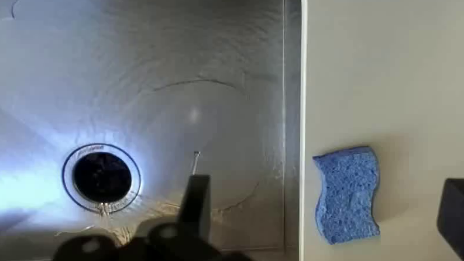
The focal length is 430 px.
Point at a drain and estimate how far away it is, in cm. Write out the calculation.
Position in the image: (101, 172)
Opposite edges: (62, 178), (140, 178)
Apparent span = 140 - 62 = 78 px
Actual span ~ 11.6 cm
Depth = focal length * actual span / apparent span = 430 * 11.6 / 78 = 63.9 cm
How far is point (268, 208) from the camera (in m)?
0.69
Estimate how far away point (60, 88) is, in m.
0.60
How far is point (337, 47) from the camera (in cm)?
43.8
